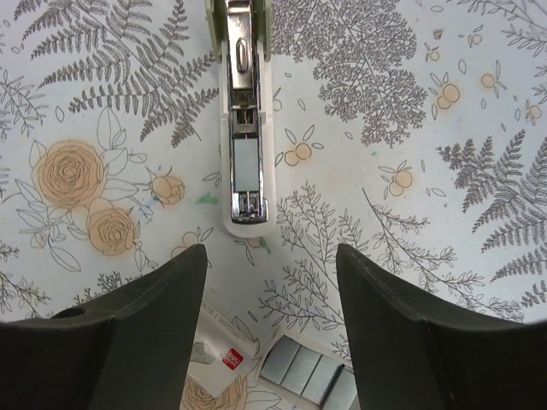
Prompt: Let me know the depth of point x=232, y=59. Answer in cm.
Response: Depth: 15.8cm.

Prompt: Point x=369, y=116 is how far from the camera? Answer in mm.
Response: It's 197mm away.

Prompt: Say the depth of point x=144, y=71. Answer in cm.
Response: Somewhere near 19.5cm.

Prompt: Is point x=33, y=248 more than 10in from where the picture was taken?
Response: No.

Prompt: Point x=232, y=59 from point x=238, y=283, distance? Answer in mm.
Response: About 117mm.

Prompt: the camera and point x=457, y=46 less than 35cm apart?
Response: Yes.

